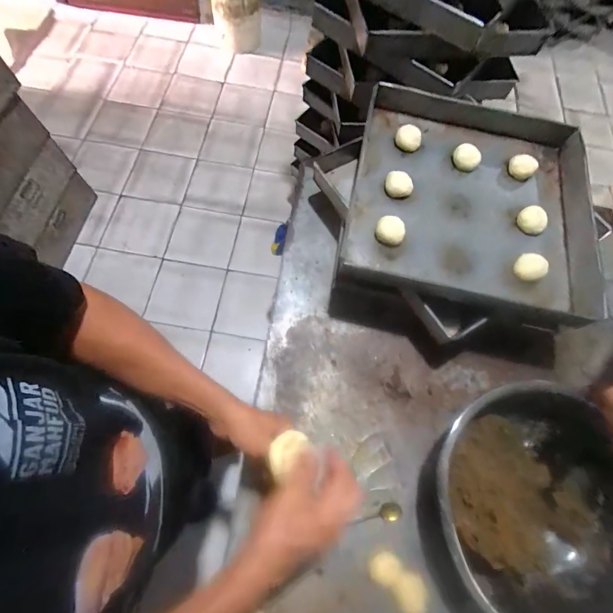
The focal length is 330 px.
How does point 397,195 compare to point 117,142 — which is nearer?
point 397,195

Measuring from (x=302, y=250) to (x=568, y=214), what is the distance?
0.558 metres

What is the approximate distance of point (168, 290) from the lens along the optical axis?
1.487 meters

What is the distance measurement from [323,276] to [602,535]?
65.8 cm

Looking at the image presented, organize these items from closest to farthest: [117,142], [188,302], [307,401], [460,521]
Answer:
1. [460,521]
2. [307,401]
3. [188,302]
4. [117,142]

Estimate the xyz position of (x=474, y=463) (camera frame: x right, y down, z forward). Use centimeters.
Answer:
(27.0, 25.3, 55.1)

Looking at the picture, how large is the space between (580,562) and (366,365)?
461 millimetres

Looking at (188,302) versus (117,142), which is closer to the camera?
(188,302)

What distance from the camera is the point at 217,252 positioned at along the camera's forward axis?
5.374ft

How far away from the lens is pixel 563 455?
611 mm

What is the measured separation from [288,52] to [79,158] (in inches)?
57.25

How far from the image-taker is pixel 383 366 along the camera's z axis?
2.256ft

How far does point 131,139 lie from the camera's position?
1701 millimetres

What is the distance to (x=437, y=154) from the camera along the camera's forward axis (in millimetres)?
734

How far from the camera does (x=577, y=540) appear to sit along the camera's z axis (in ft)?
1.921

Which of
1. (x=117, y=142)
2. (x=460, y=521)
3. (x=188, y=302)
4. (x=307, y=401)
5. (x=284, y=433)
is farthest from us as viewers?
(x=117, y=142)

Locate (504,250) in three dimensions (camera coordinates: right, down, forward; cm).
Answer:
(39.5, -11.2, 67.0)

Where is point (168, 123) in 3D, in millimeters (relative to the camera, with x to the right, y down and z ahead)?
(-750, -996, 1782)

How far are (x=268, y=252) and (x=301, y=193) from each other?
0.841 m

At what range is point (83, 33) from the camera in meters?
1.888

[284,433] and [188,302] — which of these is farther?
[188,302]

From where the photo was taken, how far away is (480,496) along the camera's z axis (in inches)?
20.53

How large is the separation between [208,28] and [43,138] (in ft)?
4.711
